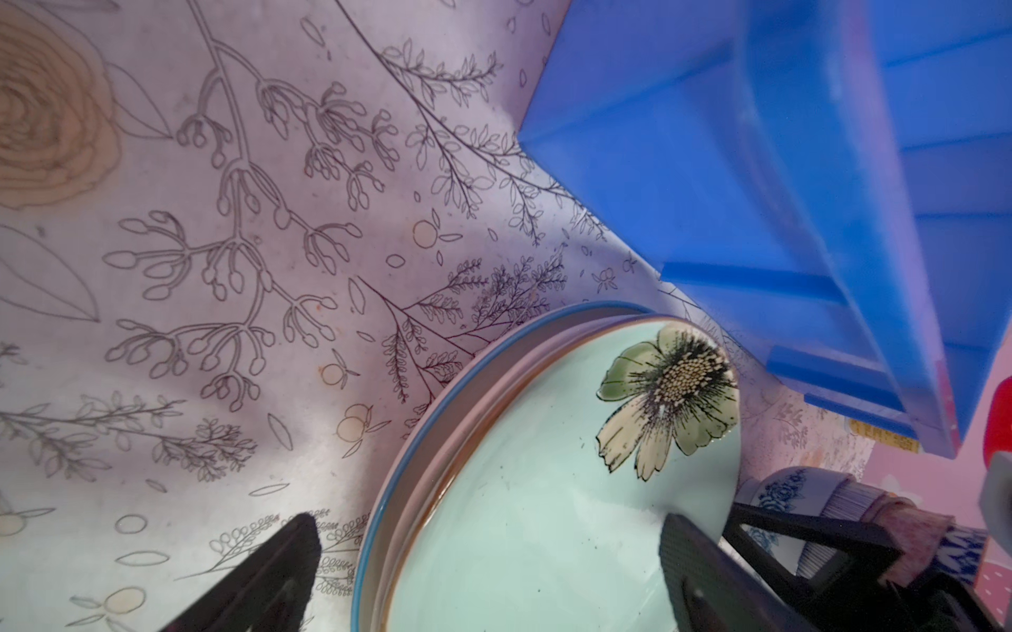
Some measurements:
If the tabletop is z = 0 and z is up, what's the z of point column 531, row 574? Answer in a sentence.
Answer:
Its height is 2.7 cm.
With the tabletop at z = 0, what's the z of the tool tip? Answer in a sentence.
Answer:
I'd estimate 5.6 cm.
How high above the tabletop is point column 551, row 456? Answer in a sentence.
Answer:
It's 2.9 cm up.
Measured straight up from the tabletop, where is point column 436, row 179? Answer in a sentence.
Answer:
It's 0.0 cm up.
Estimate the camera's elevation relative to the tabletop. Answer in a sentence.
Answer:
The camera is at 12.4 cm.
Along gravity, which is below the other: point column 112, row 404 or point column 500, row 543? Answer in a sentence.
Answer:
It's point column 112, row 404.
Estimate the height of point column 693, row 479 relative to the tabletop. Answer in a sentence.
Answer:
It's 3.1 cm up.
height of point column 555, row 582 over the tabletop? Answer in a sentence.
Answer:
Its height is 2.7 cm.
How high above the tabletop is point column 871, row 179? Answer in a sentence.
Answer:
It's 9.9 cm up.
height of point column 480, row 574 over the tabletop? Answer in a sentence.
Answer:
It's 2.9 cm up.
